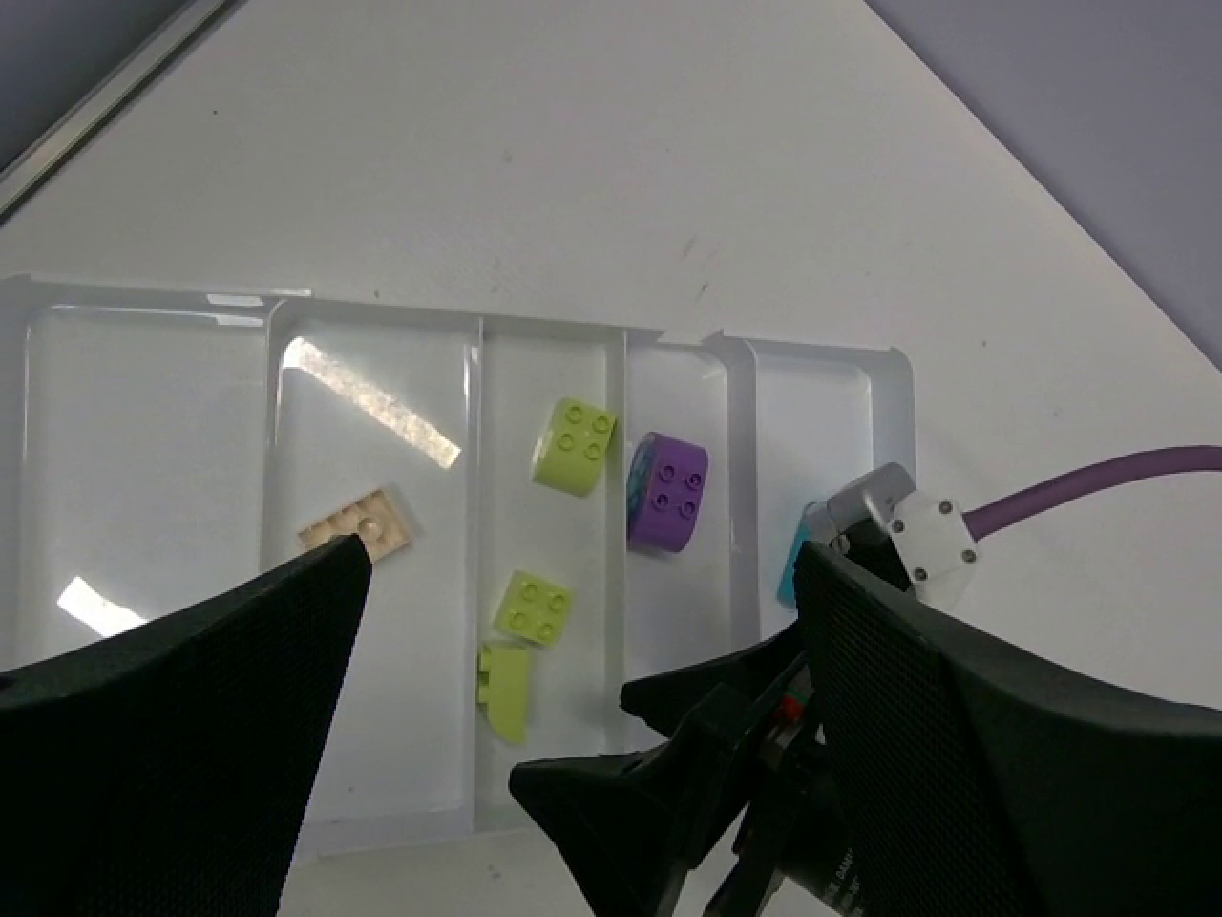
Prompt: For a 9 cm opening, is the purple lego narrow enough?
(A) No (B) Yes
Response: B

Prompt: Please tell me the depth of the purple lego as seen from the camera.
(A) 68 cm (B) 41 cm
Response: B

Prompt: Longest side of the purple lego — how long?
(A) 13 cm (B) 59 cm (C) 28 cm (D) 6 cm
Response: D

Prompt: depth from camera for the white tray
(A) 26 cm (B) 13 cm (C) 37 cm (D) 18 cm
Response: C

